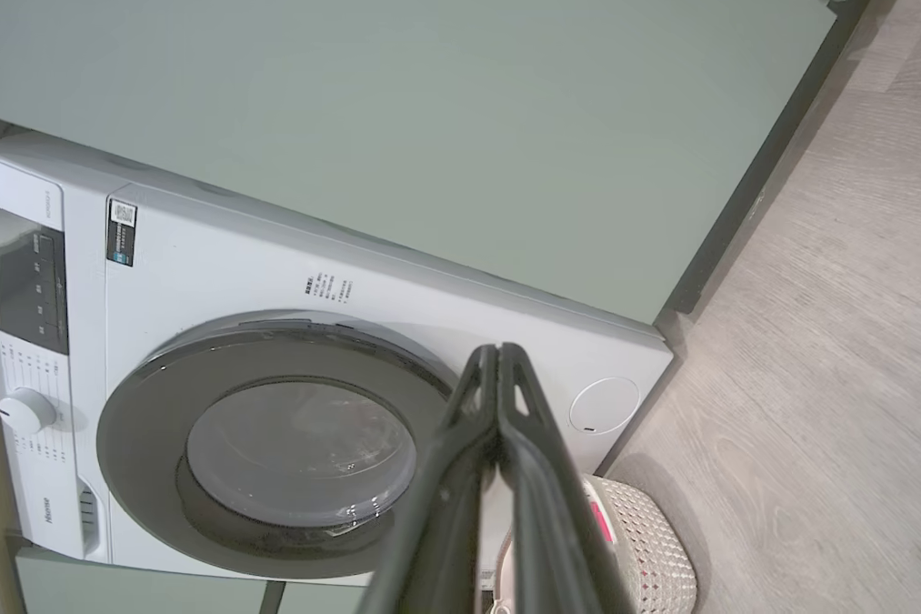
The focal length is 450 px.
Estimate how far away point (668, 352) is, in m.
0.684
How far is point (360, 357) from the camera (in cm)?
53.3
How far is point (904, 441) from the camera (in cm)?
41.0
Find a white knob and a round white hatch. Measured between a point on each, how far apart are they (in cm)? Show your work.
White knob: at (25, 408), depth: about 51.8 cm
Round white hatch: at (605, 404), depth: about 70.0 cm
Offset in the image plane: about 74.9 cm
Depth offset = 70.0 - 51.8 = 18.2 cm
Total distance = sqrt(offset in the image plane^2 + depth offset^2) = sqrt(74.9^2 + 18.2^2) = 77.1 cm
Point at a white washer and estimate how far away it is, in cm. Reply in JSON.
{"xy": [215, 267], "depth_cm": 48.4}
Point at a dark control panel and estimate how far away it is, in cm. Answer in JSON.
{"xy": [23, 278], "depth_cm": 46.1}
